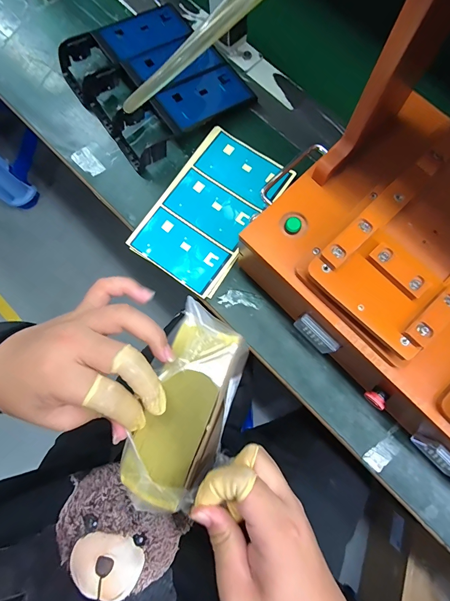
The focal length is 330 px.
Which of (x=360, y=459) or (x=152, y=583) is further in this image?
(x=360, y=459)

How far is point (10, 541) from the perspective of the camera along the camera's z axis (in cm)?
22.8

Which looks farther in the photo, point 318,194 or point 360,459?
point 360,459

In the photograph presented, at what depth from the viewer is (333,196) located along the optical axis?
13.43 inches

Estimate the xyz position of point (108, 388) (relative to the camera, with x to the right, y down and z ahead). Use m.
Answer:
(-0.073, 0.056, 0.205)

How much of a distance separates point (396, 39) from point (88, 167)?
1.417ft

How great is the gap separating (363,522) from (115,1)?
1466 mm

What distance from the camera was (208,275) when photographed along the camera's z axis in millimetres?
451

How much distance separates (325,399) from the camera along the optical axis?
0.41 metres

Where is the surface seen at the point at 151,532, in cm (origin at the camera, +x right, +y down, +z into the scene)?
(-6.7, 20.9, 29.4)

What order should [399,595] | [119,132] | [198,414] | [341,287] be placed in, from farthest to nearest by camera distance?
[399,595], [119,132], [341,287], [198,414]

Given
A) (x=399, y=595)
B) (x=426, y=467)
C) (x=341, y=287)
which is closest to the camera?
(x=341, y=287)

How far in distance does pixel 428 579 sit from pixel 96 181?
1148 millimetres

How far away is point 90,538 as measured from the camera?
0.27 m

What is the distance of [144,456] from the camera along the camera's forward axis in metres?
0.25

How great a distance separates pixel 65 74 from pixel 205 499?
2.116 feet

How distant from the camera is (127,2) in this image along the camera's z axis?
0.58 m

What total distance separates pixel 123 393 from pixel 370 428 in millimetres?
334

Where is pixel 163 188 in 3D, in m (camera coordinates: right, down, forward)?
(-0.093, -0.170, 0.496)

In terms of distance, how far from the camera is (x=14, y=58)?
55.5 cm

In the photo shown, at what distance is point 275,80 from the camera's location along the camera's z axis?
0.52m

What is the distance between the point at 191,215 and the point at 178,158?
10.0 centimetres

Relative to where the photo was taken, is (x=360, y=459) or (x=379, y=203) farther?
(x=360, y=459)
